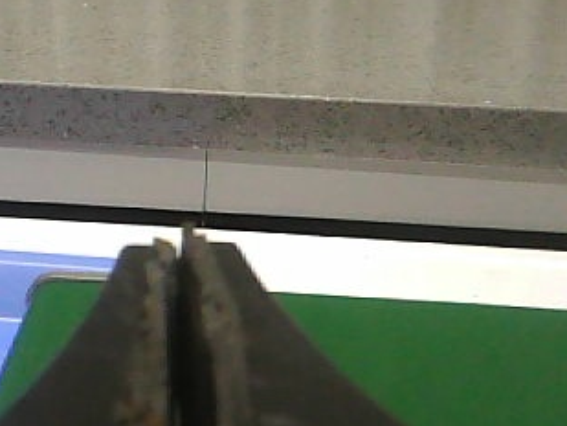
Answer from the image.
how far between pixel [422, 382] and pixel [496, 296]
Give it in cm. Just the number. 20.7
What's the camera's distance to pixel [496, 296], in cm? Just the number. 55.2
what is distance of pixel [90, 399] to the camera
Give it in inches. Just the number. 3.1
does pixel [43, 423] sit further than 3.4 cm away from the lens Yes.
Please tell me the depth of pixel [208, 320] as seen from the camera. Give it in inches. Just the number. 3.7
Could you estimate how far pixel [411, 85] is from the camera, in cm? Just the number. 59.5
